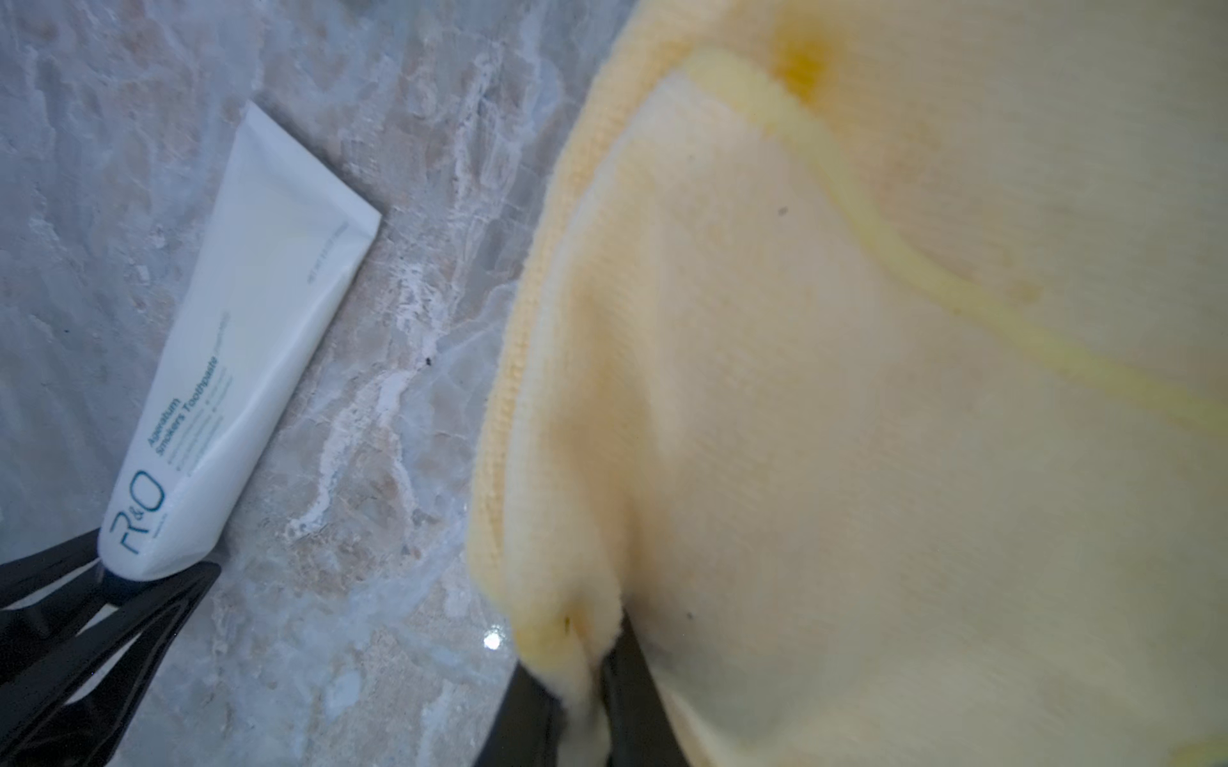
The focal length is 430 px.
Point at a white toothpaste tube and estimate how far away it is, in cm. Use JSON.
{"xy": [291, 227], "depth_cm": 13.5}
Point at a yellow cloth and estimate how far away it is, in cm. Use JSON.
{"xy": [774, 211], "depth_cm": 6.7}
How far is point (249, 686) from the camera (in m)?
0.207
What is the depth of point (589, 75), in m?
0.101
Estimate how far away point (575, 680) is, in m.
0.070
